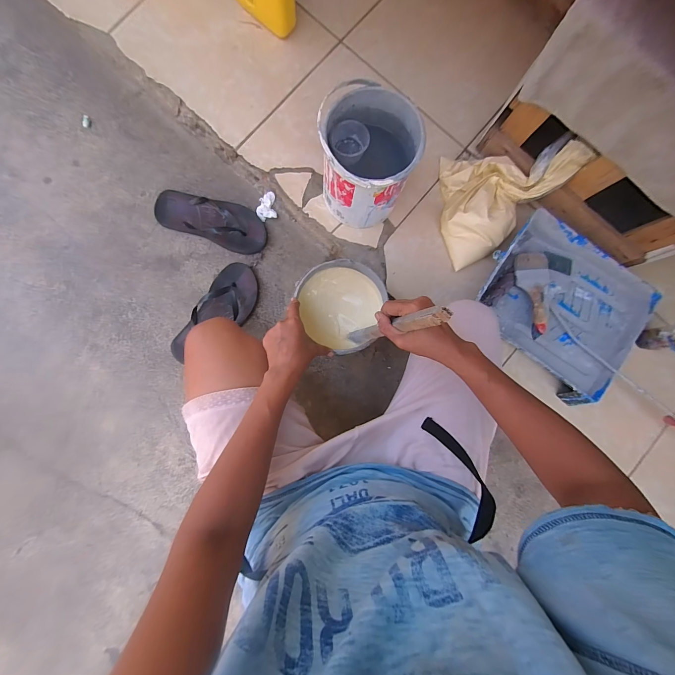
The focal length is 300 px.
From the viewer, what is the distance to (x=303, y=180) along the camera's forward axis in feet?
2.23

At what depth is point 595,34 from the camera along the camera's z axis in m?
0.42

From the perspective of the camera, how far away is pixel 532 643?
0.592 ft

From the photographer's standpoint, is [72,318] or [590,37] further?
[72,318]

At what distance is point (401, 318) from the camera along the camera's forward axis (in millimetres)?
394

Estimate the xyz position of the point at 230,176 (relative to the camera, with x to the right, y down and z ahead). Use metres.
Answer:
(-0.262, -0.394, 0.725)

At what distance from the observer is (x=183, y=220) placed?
2.295ft

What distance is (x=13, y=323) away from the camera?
0.66 m

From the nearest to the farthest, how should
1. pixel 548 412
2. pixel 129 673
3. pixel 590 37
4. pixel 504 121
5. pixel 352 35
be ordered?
pixel 129 673, pixel 548 412, pixel 590 37, pixel 504 121, pixel 352 35

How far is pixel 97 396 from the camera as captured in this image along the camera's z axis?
66.7cm

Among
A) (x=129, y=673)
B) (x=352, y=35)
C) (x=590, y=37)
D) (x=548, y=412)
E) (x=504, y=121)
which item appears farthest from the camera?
(x=352, y=35)

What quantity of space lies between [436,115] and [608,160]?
1.237 ft

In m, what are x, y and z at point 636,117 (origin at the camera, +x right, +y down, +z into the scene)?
(0.464, -0.342, 0.462)

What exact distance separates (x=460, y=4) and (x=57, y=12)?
0.95 meters

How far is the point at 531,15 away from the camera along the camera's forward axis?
0.71m

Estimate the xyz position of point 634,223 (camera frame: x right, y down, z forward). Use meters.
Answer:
(0.610, -0.235, 0.611)

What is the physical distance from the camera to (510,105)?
58.6 centimetres

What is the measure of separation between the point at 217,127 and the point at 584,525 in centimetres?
90.3

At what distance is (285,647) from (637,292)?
2.792ft

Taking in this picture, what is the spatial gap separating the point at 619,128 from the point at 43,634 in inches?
58.28

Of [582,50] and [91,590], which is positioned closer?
[582,50]

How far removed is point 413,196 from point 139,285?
668 millimetres

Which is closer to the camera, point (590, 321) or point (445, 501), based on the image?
point (445, 501)
